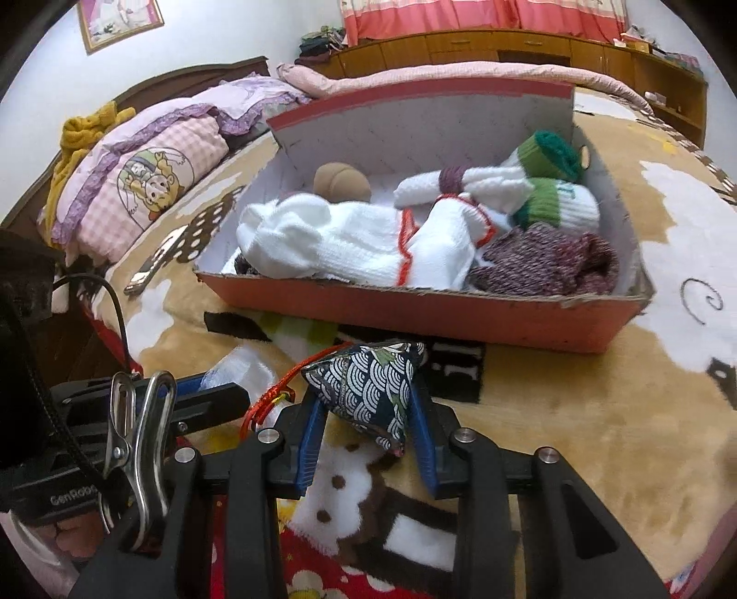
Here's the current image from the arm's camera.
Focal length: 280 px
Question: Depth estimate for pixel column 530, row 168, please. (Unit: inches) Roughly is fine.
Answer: 6 in.

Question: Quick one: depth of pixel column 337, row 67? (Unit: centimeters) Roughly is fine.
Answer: 176 cm.

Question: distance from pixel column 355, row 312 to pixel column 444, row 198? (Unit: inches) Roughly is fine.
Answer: 3 in.

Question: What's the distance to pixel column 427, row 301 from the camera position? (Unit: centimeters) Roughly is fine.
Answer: 11 cm.

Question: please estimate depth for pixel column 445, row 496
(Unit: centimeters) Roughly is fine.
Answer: 7 cm.

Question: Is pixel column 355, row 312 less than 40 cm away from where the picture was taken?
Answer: Yes.

